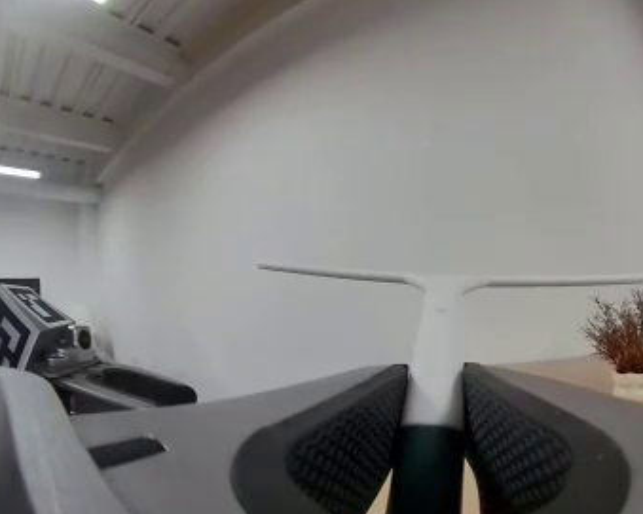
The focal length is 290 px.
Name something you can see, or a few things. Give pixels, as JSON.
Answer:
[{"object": "squeegee", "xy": [439, 315]}]

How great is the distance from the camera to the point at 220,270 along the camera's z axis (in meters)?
1.899

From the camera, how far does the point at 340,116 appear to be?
4.164 feet

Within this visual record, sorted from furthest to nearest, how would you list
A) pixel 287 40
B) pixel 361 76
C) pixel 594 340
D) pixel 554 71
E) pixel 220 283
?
pixel 220 283 > pixel 287 40 > pixel 361 76 > pixel 554 71 > pixel 594 340

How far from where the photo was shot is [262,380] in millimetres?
1718

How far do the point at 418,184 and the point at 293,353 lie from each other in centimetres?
105.2

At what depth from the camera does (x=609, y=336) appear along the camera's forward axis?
1.351 ft

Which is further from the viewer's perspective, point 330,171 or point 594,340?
point 330,171

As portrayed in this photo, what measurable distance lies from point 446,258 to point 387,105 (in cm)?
70.4

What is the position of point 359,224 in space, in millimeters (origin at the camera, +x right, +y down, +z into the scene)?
(156, -135, 1223)

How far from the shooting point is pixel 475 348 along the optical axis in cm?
93.2

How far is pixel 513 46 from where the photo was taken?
2.415 feet

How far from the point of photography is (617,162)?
55.0 centimetres

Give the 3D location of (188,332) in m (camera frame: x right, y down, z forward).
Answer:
(-1.002, 0.564, 2.247)

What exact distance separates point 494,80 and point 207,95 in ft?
6.627

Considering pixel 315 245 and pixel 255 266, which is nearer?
pixel 315 245

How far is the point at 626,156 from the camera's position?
0.524 meters

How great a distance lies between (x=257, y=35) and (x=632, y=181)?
211.2 centimetres
